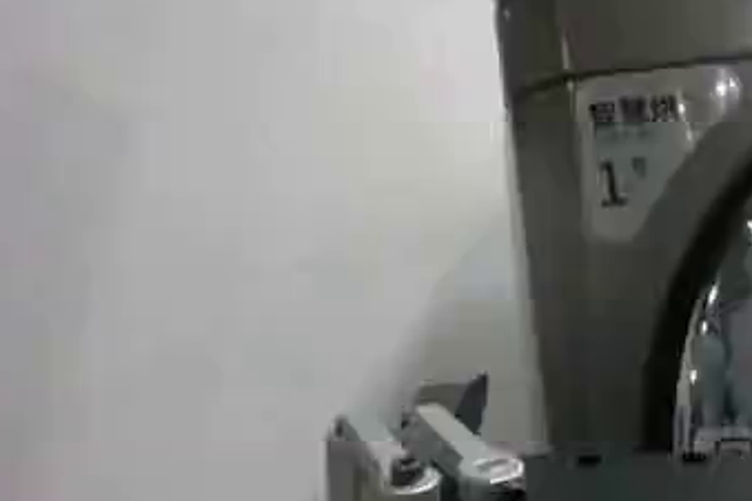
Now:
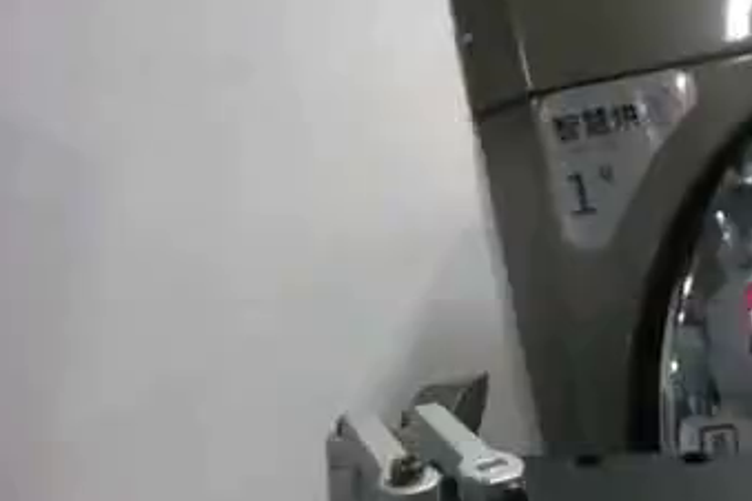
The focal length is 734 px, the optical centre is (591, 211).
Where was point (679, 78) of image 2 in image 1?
[721, 75]
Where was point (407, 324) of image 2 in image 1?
[419, 313]
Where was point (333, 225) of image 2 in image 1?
[355, 206]
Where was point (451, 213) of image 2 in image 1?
[474, 205]
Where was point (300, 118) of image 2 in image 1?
[332, 96]
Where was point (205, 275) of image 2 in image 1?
[223, 245]
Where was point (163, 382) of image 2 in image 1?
[171, 348]
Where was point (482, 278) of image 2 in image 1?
[500, 273]
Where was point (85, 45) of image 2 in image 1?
[128, 7]
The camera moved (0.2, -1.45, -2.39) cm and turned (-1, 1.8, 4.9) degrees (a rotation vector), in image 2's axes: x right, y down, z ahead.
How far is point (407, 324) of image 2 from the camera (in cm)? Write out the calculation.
In image 1: (419, 313)
Lens distortion: small
With the camera's turn undone = (419, 313) rotated by (1, -1.8, -4.9) degrees = (404, 316)
Parallax in y = 316 - 324 = -8 px, too small to triangulate
Depth by eye ≈ 110.7 cm
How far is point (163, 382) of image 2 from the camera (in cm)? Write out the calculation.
In image 1: (171, 348)
Lens distortion: small
With the camera's turn undone = (171, 348) rotated by (1, -1.8, -4.9) degrees = (154, 374)
Parallax in x = 154 - 163 = -9 px, too small to triangulate
Depth by eye ≈ 103.3 cm
